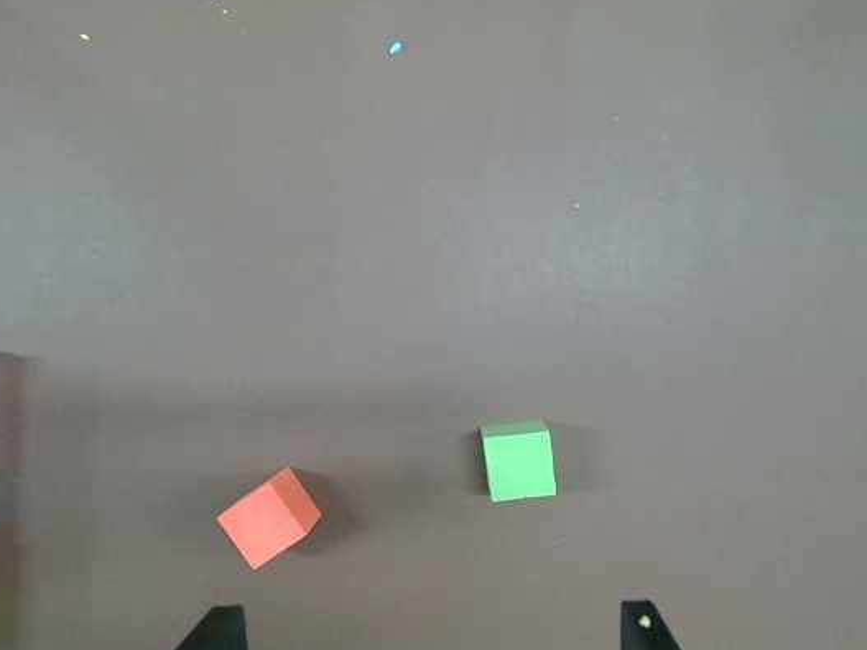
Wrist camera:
Query: Should the end effector go left or right so it's aligned with the green cube?
Result: right
Query: How much reach is still needed along the approach axis to get level with the green cube, in centimeters? Roughly is fine.
Result: about 40cm
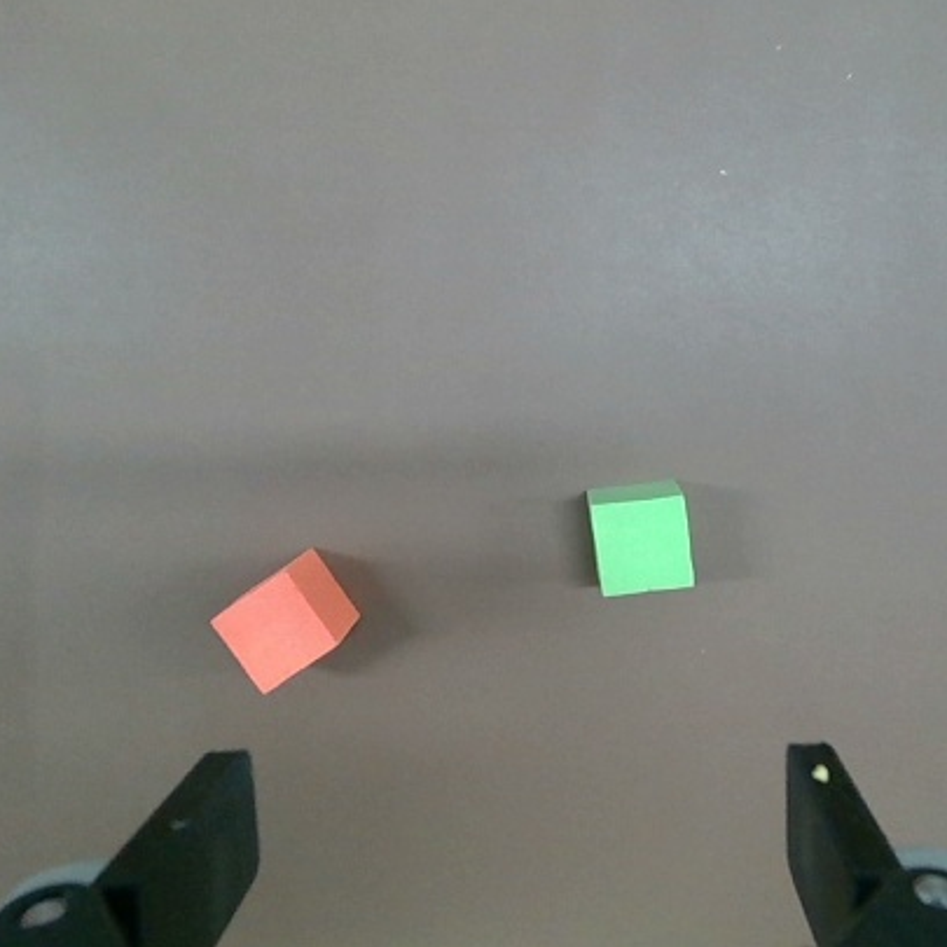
Query: Should the end effector go left or right so it's aligned with the green cube?
Result: right
Query: How much reach is still needed along the approach axis to get level with the green cube, in centimeters? Roughly is fine.
Result: about 39cm
